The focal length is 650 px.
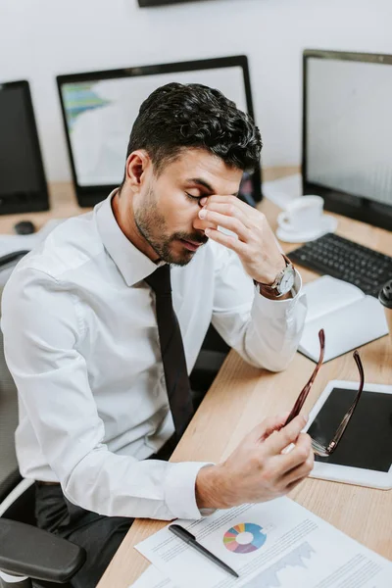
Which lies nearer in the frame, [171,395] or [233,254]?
[171,395]

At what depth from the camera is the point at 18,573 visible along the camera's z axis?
1.01 meters

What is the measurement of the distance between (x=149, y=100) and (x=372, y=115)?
76cm

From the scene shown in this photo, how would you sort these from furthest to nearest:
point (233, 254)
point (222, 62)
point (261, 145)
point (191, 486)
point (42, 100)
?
point (42, 100), point (222, 62), point (233, 254), point (261, 145), point (191, 486)

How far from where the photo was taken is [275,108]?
6.86 feet

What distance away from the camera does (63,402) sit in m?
1.08

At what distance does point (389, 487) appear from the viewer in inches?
39.1

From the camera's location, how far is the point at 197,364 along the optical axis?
1616 mm

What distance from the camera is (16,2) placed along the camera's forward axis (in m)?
2.07

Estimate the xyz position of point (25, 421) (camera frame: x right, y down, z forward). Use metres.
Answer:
(-0.33, 0.25, 1.26)

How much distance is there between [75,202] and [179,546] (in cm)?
146

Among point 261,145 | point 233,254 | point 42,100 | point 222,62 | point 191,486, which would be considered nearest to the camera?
point 191,486

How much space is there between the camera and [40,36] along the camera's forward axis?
6.94 ft

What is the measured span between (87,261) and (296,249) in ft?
2.29

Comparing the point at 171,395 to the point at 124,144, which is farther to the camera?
the point at 124,144

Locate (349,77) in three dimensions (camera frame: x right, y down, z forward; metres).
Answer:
(0.40, -0.57, 1.70)

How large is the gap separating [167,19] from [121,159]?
46 cm

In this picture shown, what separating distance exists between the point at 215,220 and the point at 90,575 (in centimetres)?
66

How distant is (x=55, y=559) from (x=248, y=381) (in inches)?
19.7

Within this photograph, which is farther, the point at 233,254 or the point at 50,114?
the point at 50,114

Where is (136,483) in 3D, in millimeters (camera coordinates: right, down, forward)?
(-94, 299, 1023)

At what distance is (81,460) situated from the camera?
1.06 meters

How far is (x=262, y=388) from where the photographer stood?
127 centimetres
